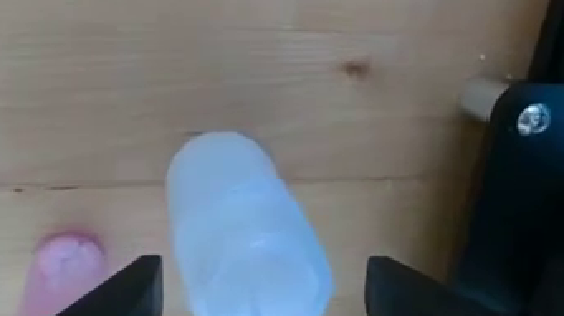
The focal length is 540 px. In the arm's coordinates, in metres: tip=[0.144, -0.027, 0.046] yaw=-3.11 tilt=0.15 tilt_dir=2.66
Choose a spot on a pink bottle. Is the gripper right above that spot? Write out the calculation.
Pink bottle: pixel (62, 277)
Spot straight below the gripper: (272, 271)
Error right in the picture: about -0.055 m
Error up in the picture: about -0.038 m
Picture right, in the arm's axes = (cos(yaw), sin(yaw)) = (cos(-3.11), sin(-3.11)) = (-1.000, -0.032)
Picture up, in the arm's axes = (-sin(yaw), cos(yaw)) = (0.032, -1.000)
Move = error right * picture right + error up * picture up = -0.055 * (-1.000, -0.032) + (-0.038) * (0.032, -1.000) = (0.054, 0.040) m
Goal = tip + move = (0.144, -0.027) + (0.054, 0.040) = (0.198, 0.013) m
Length of the move = sqrt(0.054^2 + 0.040^2) = 0.067 m
Lined up (within 0.02 m)? 0.067 >= 0.02, so no
